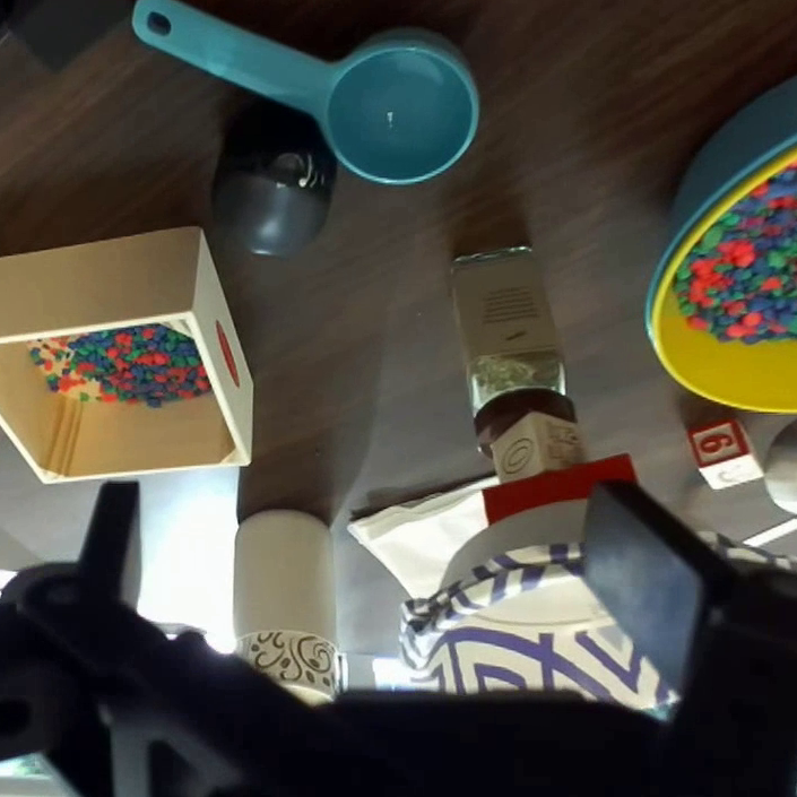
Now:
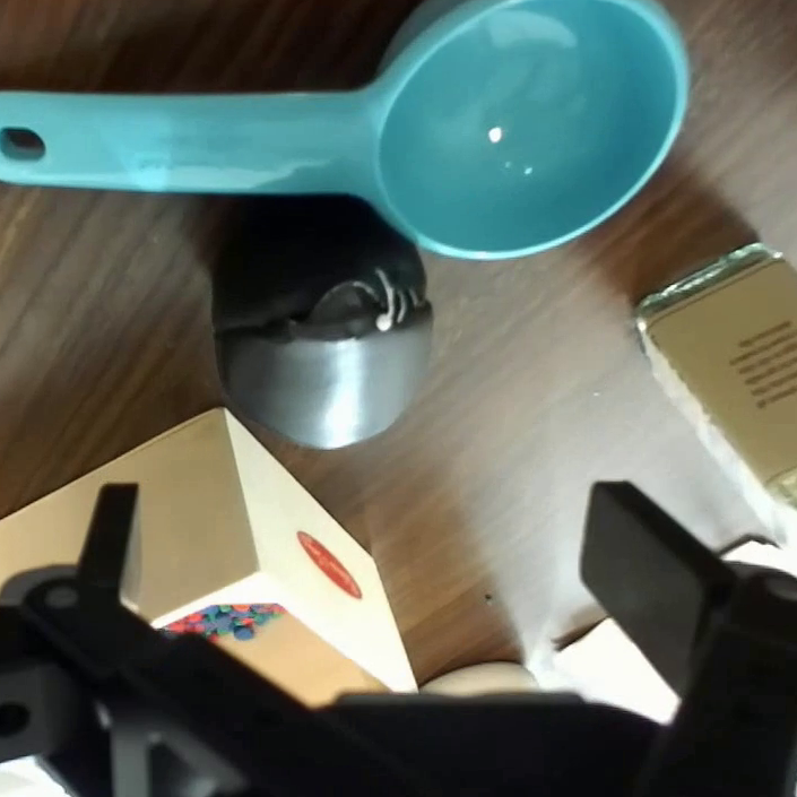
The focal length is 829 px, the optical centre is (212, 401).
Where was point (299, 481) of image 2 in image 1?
[227, 299]
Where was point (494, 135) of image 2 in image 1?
[390, 115]
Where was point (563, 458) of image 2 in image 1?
[390, 353]
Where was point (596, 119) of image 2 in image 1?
[439, 124]
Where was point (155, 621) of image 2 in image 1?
[123, 321]
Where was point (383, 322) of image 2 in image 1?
[302, 182]
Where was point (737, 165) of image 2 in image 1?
[527, 191]
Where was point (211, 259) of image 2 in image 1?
[226, 130]
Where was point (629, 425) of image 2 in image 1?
[434, 345]
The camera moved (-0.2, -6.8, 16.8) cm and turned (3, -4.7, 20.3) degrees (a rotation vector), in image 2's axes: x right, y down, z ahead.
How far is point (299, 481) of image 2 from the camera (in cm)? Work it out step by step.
Match in image 1: (227, 299)
Lens distortion: small
With the camera's turn undone = (227, 299) rotated by (-3, 4.7, -20.3) degrees = (265, 331)
Shift in y = 331 - 481 = -150 px
Pixels from centre = 331 - 401 = -70 px
Depth = (focal length · move down - pixels from centre · move ahead) / shift = (829 · (-6.8) - (-70) · 16.8) / (-150) = (-5637.2 - (-1176)) / (-150) = -4461.2 / (-150) = 29.7 cm
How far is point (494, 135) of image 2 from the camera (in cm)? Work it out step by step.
Match in image 1: (390, 115)
Lens distortion: small
With the camera's turn undone = (390, 115) rotated by (-3, 4.7, -20.3) degrees = (354, 102)
Shift in x = 354 - 494 = -140 px
Pixels from centre = 354 - 212 = 142 px
Depth = (focal length · move right - pixels from centre · move ahead) / shift = (829 · (-0.2) - 142 · 16.8) / (-140) = (-165.8 - 2385.6) / (-140) = -2551.4 / (-140) = 18.2 cm
